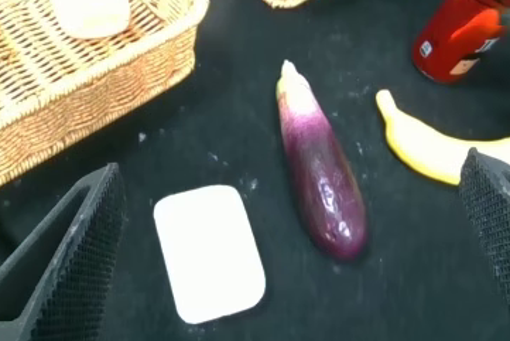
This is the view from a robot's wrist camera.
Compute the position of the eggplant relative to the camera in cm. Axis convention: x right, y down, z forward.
[5.1, 0.6, 31.9]
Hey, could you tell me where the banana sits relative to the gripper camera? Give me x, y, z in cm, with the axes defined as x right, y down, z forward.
[14.2, -2.9, 36.8]
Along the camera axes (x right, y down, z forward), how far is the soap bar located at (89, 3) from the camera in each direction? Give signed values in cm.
[-12.2, -13.5, 33.4]
